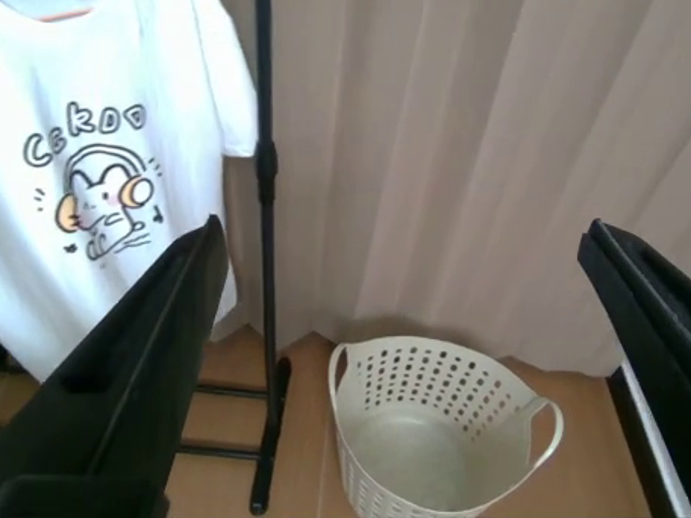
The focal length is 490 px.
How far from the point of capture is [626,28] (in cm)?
72.1

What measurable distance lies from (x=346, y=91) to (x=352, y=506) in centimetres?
88.9

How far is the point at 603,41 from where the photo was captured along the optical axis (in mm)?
740

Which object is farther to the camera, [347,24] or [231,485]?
[231,485]

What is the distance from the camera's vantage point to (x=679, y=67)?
2.490ft

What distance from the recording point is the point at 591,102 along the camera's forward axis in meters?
0.815

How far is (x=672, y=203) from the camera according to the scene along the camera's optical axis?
0.939m

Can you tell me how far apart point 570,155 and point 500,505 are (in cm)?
79.1

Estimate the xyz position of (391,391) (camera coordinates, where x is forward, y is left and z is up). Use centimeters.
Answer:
(125.3, -12.0, -34.0)

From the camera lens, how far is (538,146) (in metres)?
0.885

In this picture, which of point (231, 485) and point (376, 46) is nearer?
point (376, 46)

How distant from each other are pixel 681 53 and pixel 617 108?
0.117 metres

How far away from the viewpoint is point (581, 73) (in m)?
0.780

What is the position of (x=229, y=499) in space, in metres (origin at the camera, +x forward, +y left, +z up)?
(1.083, 0.253, -0.528)

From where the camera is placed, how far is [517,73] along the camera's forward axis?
0.789 m

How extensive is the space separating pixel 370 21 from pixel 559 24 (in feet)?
0.947

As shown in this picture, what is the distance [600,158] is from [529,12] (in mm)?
320

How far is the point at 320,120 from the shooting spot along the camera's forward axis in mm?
902

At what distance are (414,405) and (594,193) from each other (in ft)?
2.220

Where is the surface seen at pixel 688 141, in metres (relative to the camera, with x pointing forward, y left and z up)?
(0.842, -0.616, 0.211)
